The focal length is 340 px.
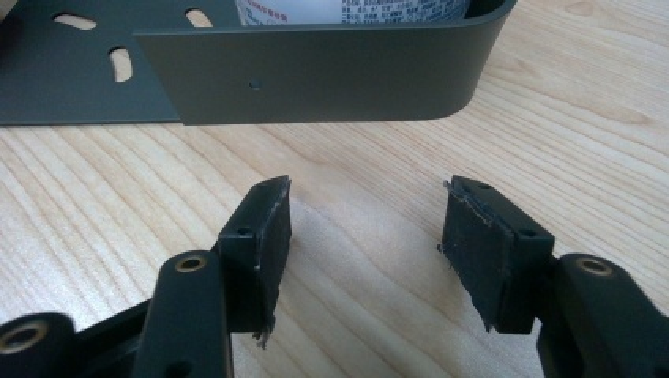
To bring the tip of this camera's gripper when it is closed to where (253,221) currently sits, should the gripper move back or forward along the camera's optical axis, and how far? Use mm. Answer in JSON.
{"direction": "back", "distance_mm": 44}

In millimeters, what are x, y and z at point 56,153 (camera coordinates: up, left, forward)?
(13, 104, 128)

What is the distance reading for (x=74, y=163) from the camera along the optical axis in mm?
125

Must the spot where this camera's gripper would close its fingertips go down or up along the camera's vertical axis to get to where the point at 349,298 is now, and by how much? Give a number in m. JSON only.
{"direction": "down", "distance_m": 0.026}

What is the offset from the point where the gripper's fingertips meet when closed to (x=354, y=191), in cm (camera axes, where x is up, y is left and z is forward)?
(0.6, 0.2, 0.6)

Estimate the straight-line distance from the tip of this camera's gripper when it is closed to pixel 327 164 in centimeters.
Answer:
2.2

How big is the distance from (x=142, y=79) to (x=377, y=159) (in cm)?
10.6

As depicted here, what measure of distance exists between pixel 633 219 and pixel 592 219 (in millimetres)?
13

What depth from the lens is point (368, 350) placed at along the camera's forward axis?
0.093 metres

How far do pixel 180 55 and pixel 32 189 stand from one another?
7.3 centimetres

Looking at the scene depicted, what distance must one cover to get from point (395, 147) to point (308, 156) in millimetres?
32

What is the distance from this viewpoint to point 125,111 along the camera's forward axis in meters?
0.136

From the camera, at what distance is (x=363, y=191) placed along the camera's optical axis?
118mm

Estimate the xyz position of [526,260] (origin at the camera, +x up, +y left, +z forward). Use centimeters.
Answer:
(-1.3, -3.5, 6.3)

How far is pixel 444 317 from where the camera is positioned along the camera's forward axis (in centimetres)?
9.7

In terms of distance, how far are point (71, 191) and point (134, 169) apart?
0.022 metres

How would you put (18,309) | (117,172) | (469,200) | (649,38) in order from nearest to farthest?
(469,200), (18,309), (117,172), (649,38)

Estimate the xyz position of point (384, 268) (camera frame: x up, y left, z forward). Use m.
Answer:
(-0.024, -0.015, 0.104)

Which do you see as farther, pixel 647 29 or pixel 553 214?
pixel 647 29

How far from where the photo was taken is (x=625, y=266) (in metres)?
0.104

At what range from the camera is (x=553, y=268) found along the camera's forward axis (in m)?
0.063

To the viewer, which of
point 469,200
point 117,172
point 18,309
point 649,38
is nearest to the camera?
point 469,200

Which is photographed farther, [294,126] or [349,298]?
[294,126]

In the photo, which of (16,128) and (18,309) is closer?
(18,309)

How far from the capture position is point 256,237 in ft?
0.207

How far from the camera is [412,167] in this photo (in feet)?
0.404

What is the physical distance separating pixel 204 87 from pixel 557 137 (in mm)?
131
